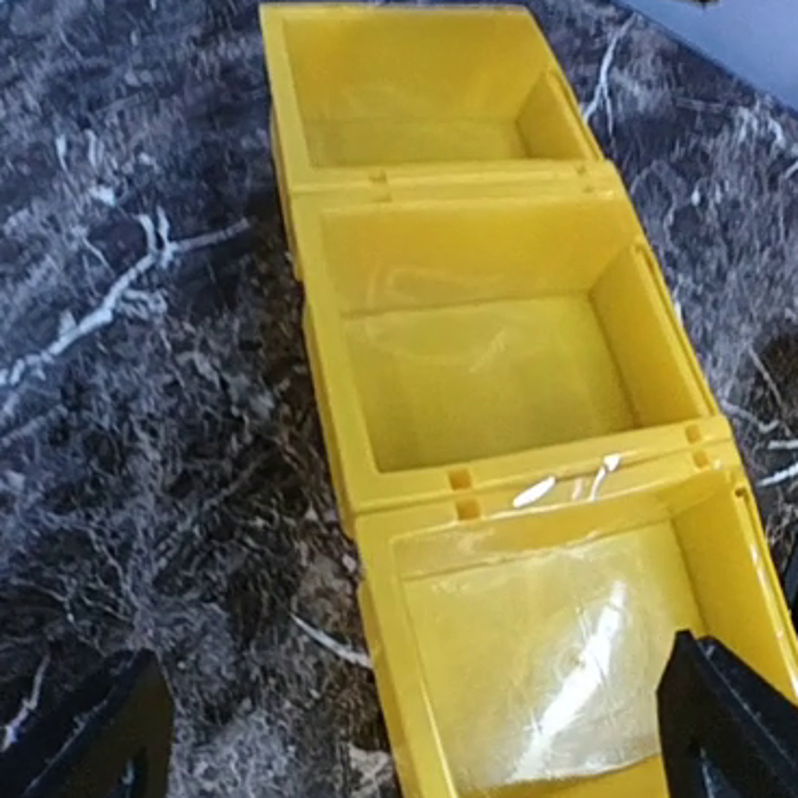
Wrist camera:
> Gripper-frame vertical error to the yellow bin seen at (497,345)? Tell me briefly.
Shift 73 millimeters down.
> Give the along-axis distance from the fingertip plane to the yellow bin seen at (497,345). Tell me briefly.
Still 242 millimeters.
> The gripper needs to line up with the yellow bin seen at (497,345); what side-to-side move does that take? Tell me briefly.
From here, 41 millimeters right.
